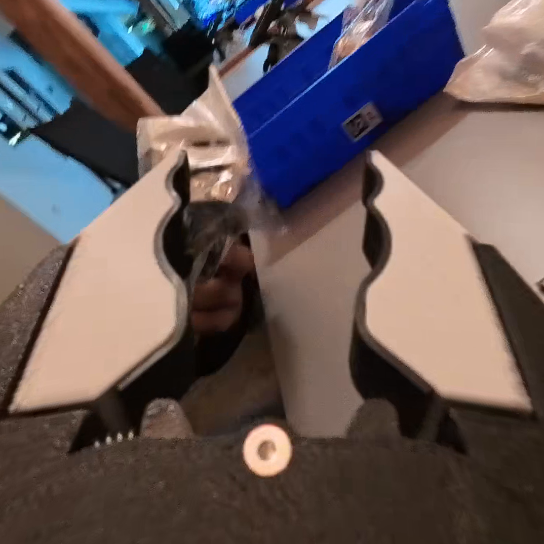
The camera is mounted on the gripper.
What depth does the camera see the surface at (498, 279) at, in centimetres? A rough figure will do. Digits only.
8
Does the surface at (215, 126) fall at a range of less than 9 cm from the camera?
No
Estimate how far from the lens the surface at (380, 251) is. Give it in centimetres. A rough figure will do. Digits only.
10
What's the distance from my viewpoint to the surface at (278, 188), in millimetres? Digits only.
463
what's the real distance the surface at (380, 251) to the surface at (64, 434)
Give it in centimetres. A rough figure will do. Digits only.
7
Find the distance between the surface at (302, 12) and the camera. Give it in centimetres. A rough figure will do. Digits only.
111
